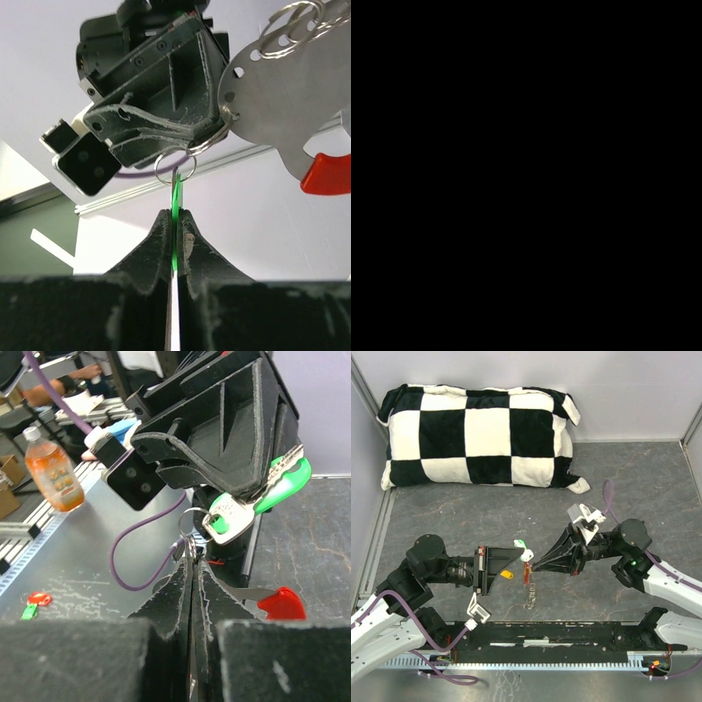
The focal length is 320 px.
Q1. is the green key located at <283, 477> closer than 0.06 meters to the camera
A1. no

Q2. Compared with point <90, 493>, is point <189, 501> farther from the camera?
A2. no

Q3. please estimate depth for point <348, 587>
(Unit: m) Number only.
A3. 0.444

